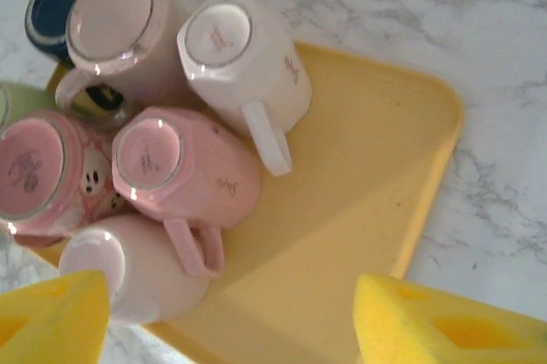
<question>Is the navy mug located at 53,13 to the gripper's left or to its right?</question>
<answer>Left.</answer>
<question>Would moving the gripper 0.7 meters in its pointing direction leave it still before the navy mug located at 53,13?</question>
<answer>No.</answer>
